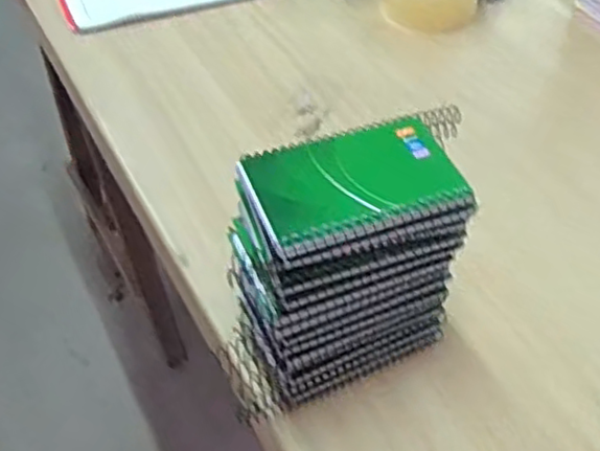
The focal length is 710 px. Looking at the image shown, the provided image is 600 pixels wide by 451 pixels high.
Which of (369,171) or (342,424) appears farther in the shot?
(342,424)

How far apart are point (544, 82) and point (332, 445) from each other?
0.55 metres

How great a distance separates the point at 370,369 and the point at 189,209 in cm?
28.7

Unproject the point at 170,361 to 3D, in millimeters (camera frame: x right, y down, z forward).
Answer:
(-296, 313, 1637)

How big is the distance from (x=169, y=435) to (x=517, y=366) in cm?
115.7

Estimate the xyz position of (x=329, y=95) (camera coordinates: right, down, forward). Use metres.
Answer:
(0.034, -0.146, 0.800)

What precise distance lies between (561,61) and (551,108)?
0.10m

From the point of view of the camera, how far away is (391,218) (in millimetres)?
427

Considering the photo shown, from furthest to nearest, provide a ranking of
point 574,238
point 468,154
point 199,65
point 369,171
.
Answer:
1. point 199,65
2. point 468,154
3. point 574,238
4. point 369,171

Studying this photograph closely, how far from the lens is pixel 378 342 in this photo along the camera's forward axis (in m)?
0.52

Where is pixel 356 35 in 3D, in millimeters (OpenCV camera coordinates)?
(73, -243, 905)

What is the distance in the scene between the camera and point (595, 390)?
0.53m

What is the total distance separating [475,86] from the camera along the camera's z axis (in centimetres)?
84.0

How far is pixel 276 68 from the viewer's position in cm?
83.7

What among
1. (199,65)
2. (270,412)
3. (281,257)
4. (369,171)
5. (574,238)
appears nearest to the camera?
(281,257)

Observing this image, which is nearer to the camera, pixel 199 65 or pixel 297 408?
pixel 297 408

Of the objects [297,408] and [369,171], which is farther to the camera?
[297,408]

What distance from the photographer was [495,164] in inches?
28.25

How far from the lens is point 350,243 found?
0.43 meters

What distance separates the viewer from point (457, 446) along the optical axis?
1.641 feet

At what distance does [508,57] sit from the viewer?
0.89 meters

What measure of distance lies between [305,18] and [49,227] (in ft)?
4.36

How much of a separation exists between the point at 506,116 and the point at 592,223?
0.609 feet
